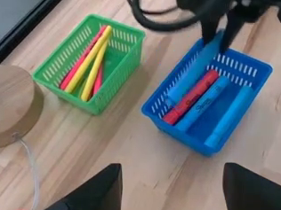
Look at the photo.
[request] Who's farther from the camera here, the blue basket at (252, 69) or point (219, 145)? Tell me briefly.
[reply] It's the blue basket at (252, 69).
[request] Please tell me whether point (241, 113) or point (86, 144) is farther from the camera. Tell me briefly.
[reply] The more distant is point (86, 144).
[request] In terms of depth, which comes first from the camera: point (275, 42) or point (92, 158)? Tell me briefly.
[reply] I'd say point (92, 158).
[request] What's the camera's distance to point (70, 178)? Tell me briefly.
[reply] Approximately 39.7 centimeters.
